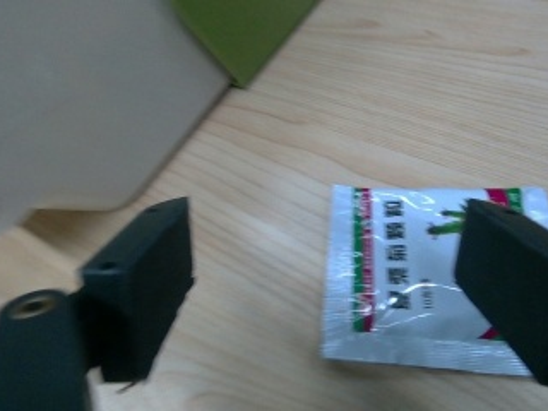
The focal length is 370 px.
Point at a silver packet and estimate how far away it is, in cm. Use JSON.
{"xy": [423, 276], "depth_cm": 13.1}
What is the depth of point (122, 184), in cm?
16.3
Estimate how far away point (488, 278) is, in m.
0.083
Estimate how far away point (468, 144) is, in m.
0.170
